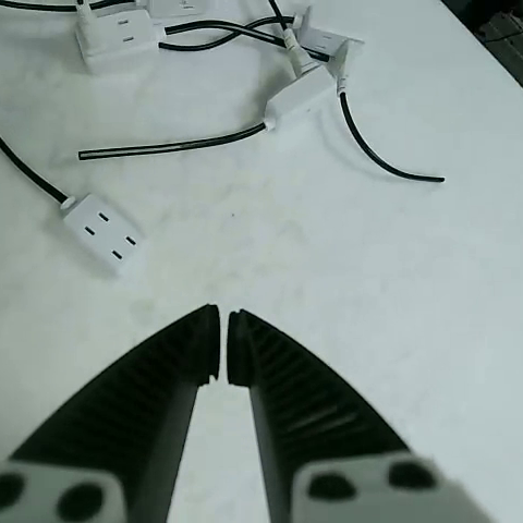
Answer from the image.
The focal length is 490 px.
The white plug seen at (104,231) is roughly 3cm across.
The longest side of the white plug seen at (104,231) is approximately 5cm.
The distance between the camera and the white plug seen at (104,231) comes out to 30cm.
